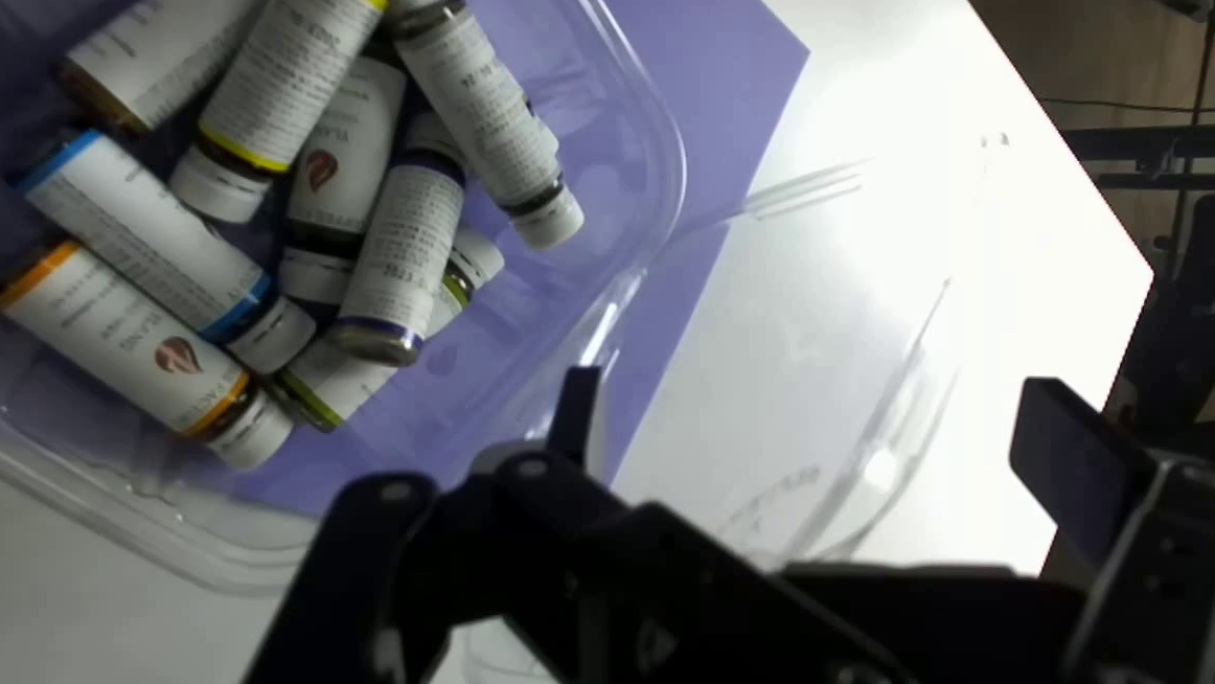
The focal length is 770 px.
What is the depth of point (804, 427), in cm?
39.1
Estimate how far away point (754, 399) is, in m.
0.368
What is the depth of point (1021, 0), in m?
1.789
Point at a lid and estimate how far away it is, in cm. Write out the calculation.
Location: (227, 196)
Edges: (204, 215), (226, 169)
Apparent span = √((226 − 204)² + (215 − 169)²) = 51 px
Real span ≈ 1.4 cm
Distance = focal length × real span / apparent span = 770 × 1.4 / 51 = 21.1 cm
